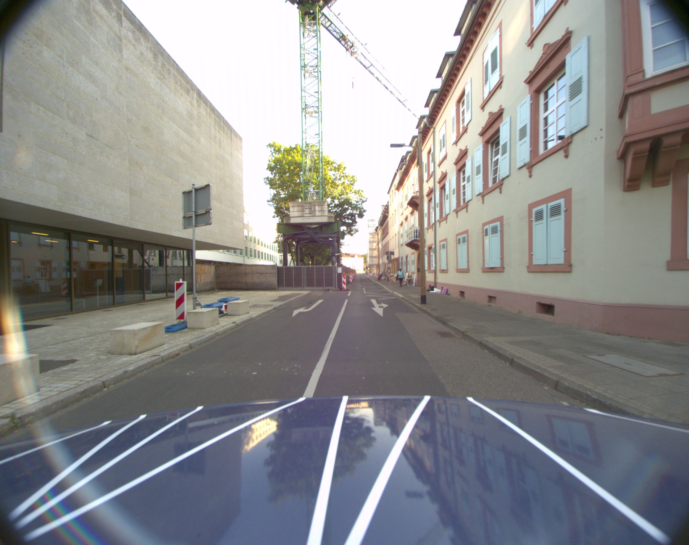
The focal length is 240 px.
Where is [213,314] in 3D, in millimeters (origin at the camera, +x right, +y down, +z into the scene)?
(-3765, 1105, 6906)

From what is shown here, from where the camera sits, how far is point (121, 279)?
18.6 meters

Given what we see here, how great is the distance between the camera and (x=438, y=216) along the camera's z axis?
1524cm

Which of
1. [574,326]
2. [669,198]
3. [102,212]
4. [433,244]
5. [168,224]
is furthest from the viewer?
[433,244]

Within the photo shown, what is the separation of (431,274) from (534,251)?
32.8 feet

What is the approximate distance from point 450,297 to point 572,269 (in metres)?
7.52

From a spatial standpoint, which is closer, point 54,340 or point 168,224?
point 54,340

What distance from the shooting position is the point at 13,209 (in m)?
5.17

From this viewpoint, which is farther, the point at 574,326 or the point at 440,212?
the point at 440,212

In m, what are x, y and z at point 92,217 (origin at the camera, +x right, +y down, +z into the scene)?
(-7.25, -1.66, 6.93)

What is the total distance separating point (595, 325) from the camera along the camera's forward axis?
509 cm

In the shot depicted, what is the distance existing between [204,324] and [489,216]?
10335 millimetres

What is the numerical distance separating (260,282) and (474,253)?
15.6 meters

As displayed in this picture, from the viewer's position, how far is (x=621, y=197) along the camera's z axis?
4.75 metres

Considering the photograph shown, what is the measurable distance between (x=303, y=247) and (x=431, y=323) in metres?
35.7

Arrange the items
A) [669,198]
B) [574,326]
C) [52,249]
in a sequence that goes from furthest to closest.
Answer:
1. [52,249]
2. [574,326]
3. [669,198]

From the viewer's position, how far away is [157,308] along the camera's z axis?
1078 centimetres

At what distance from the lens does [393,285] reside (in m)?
23.7

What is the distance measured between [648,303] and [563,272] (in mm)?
1538

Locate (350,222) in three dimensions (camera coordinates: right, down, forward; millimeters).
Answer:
(860, -9344, 43067)

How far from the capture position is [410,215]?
23420 millimetres

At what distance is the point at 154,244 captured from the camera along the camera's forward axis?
38.8 ft

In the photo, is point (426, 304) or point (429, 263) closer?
point (426, 304)
